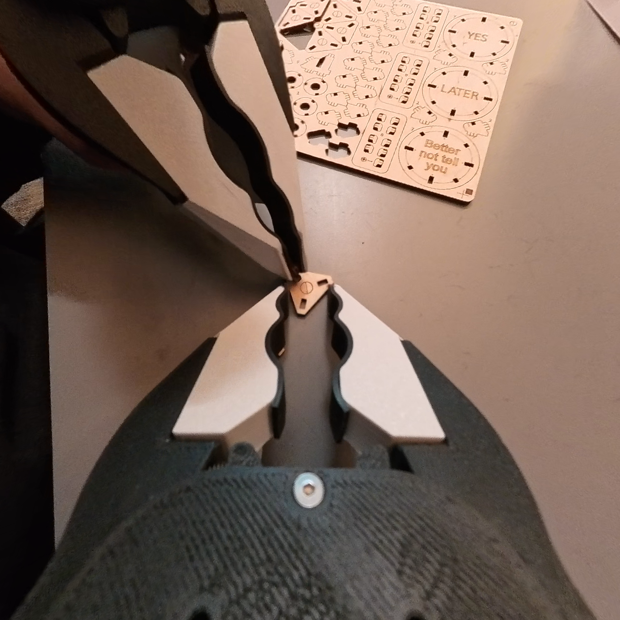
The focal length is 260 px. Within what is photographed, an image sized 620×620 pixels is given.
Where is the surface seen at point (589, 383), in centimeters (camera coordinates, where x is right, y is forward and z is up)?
(14.8, 13.8, -3.9)

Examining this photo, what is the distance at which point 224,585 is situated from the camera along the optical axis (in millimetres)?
39

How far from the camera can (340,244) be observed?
164 mm

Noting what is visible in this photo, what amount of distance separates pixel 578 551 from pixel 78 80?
0.262 meters

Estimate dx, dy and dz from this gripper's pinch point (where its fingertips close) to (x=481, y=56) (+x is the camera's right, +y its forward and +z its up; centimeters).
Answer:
(13.1, 4.7, 18.1)

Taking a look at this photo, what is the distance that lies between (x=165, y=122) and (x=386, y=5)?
0.257 m

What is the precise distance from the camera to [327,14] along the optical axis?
0.711ft

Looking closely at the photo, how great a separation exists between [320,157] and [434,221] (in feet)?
0.288

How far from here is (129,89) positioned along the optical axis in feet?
0.269

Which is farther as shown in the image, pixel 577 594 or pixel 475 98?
pixel 475 98

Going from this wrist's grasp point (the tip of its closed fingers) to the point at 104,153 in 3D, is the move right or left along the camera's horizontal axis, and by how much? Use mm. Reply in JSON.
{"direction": "left", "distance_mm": 67}

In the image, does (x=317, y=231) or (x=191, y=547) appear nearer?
(x=191, y=547)

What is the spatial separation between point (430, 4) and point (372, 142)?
153 millimetres

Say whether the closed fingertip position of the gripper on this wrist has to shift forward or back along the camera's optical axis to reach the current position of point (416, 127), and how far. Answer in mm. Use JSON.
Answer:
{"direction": "forward", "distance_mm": 31}

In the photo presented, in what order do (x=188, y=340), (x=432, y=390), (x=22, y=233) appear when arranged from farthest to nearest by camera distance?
1. (x=22, y=233)
2. (x=188, y=340)
3. (x=432, y=390)

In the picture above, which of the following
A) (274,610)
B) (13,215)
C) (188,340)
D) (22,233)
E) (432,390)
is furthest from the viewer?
(13,215)

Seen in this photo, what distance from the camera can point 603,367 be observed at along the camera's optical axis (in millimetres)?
140

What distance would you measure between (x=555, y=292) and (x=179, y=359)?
221mm

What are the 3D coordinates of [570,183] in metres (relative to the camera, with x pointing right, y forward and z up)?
(0.171, 0.171, 0.083)

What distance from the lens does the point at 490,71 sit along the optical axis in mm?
195

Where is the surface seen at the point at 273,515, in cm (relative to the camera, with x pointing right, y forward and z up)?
(-0.7, 4.6, -3.7)

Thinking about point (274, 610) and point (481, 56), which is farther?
point (481, 56)

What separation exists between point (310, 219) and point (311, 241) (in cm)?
1.6

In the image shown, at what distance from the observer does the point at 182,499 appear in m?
0.049

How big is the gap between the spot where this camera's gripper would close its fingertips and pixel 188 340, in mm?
77

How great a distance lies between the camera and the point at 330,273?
0.159 m

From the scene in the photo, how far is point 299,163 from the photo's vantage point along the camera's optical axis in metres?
0.182
